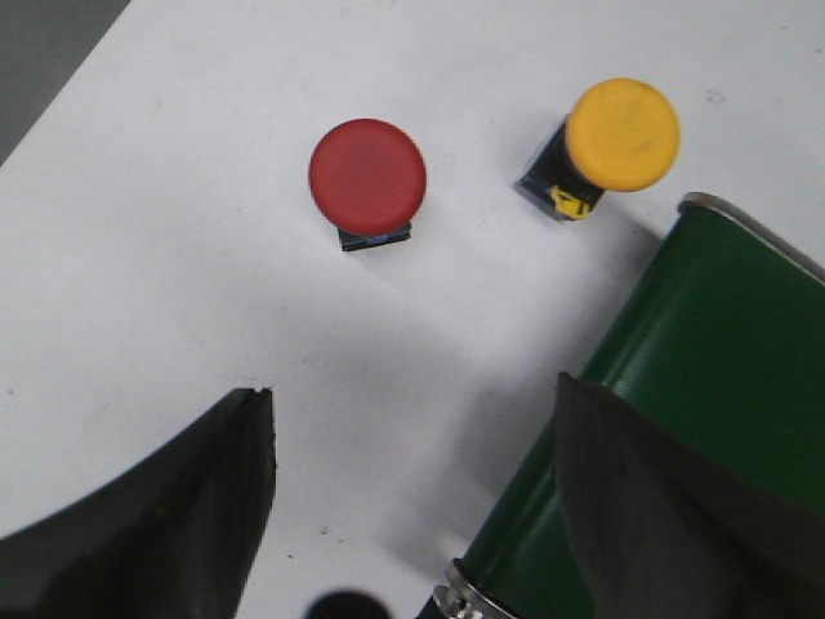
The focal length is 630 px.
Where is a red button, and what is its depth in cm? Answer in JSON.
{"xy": [368, 174], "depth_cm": 20.5}
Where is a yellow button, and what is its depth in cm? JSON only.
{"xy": [623, 123], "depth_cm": 21.6}
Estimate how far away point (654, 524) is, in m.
0.080
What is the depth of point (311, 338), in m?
0.275
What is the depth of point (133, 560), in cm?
6.3
